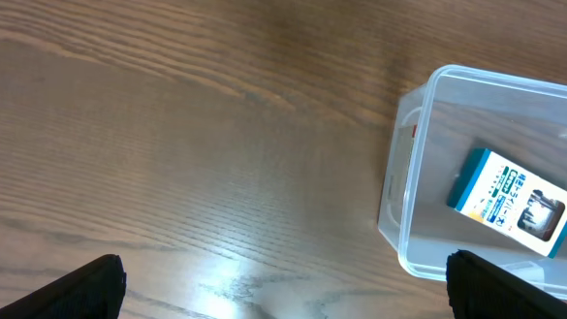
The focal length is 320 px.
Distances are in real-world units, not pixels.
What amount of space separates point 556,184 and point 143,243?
0.493 m

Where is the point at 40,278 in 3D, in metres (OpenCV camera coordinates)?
(-0.265, 0.130, 0.353)

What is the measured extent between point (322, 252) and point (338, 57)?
0.224 metres

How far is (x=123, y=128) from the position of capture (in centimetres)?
35.0

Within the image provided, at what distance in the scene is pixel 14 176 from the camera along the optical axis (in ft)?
1.142

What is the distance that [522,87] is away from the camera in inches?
10.40

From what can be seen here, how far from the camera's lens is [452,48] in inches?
14.13

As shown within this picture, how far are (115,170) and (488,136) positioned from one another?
1.411ft

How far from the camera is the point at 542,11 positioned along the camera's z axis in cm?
36.1

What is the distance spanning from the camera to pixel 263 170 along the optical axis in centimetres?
35.7

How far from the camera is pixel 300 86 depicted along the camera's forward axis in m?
0.355

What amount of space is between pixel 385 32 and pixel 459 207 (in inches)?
8.50

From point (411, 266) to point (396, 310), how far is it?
12.9cm

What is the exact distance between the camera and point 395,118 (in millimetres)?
359

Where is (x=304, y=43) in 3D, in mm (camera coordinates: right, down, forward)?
(24, -132, 353)

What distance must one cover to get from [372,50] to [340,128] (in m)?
0.097

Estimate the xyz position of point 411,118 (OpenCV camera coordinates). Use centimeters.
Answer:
(12.9, -4.1, 31.0)

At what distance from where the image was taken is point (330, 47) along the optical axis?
1.162ft
